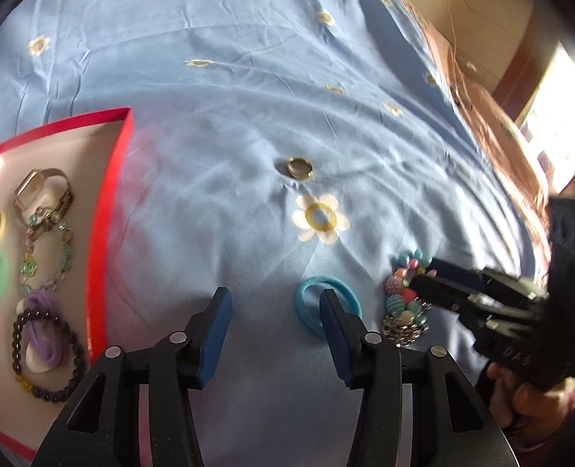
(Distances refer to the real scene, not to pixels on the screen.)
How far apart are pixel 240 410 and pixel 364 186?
0.20 meters

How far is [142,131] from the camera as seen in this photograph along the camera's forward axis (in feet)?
0.58

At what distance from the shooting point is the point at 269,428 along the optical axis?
3.29 inches

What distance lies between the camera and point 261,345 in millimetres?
107

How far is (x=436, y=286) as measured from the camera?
0.13m

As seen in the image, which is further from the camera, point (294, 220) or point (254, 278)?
point (294, 220)

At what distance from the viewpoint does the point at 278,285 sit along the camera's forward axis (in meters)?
0.13

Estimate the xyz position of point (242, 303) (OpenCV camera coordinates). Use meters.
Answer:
(-0.024, 0.038, 0.119)

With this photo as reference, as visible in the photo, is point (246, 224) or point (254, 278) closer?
point (254, 278)

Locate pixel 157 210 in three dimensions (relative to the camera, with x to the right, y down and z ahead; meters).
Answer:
(-0.089, -0.016, 0.140)

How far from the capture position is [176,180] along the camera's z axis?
0.517 feet

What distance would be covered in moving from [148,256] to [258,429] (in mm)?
116

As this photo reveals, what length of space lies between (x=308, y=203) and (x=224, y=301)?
10.2 cm

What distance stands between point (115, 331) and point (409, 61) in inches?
29.48

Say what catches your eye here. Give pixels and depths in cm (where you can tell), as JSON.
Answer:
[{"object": "blue bedsheet", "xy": [230, 102], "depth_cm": 20.9}, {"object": "blown-out window", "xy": [559, 114]}]

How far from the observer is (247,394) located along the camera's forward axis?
0.09 meters

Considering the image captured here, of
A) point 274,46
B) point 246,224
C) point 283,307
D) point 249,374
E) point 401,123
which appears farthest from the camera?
point 274,46

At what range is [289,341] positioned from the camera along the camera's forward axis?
0.11 meters
